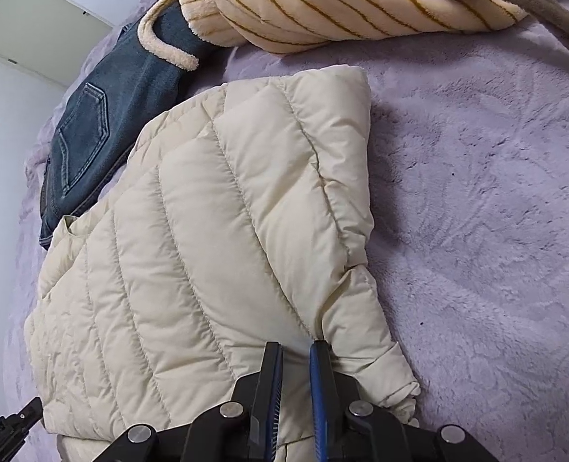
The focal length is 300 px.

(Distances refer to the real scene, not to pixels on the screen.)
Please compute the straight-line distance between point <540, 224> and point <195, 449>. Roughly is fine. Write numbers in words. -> five inches
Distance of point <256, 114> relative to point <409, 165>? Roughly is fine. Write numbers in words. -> three inches
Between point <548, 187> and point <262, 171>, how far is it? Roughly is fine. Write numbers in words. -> five inches
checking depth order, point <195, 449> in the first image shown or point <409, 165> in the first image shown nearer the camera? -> point <195, 449> in the first image shown
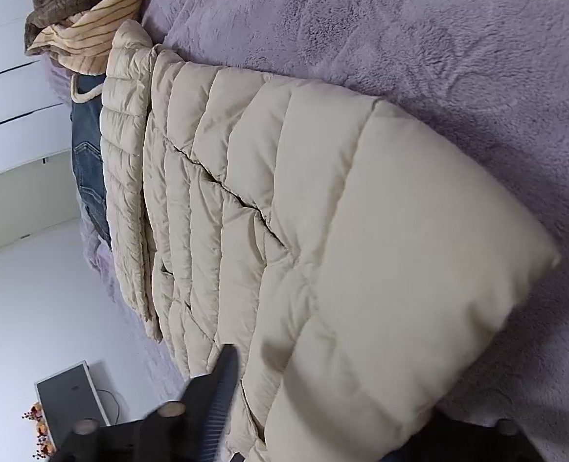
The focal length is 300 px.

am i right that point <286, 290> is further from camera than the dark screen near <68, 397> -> nope
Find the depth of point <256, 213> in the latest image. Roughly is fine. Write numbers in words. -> five inches
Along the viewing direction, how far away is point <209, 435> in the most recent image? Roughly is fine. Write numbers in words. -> three inches
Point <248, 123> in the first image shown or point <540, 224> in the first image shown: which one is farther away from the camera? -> point <248, 123> in the first image shown
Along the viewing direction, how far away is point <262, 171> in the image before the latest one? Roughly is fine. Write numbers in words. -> five inches
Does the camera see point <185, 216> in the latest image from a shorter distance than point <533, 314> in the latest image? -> nope
